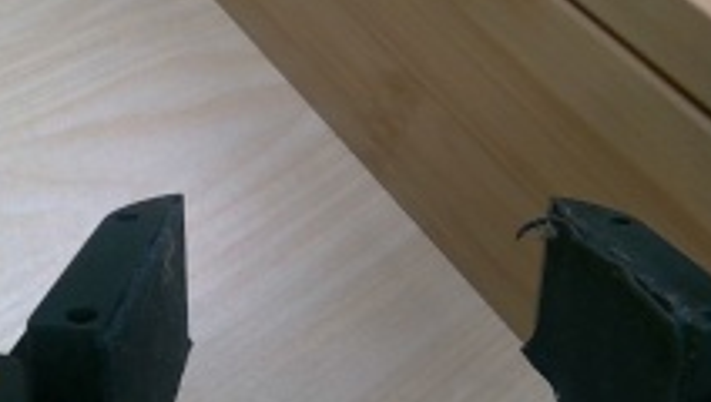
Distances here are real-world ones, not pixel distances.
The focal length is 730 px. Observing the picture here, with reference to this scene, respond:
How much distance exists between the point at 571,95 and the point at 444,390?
0.223ft

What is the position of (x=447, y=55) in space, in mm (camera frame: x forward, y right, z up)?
(142, 17, 28)

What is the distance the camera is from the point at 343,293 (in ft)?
0.537

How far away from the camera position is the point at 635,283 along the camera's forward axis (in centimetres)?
8.0

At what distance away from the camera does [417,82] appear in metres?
0.153

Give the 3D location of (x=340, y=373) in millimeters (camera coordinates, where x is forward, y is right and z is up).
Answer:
(153, -3, -36)

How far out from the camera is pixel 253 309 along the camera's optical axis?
158 millimetres

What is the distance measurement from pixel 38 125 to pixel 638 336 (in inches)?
5.86

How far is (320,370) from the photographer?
0.153m

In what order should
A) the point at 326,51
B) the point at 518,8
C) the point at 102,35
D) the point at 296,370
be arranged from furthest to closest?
the point at 102,35
the point at 326,51
the point at 296,370
the point at 518,8

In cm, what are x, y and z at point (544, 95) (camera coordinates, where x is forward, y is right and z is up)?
(12.7, 3.2, 1.8)

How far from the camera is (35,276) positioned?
15.3cm

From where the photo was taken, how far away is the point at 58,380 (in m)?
0.069

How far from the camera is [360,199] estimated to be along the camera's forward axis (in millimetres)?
179

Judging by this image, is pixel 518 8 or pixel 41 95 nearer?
pixel 518 8

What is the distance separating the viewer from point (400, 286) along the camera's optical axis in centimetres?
16.7

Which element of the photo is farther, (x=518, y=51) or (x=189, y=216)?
(x=189, y=216)

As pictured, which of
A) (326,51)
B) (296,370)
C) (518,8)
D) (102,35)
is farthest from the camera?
(102,35)

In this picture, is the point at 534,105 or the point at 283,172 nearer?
the point at 534,105

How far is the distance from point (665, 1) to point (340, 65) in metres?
0.085

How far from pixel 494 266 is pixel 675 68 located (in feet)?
0.213

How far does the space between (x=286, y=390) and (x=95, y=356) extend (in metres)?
0.085

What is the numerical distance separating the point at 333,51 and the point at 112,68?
0.062m
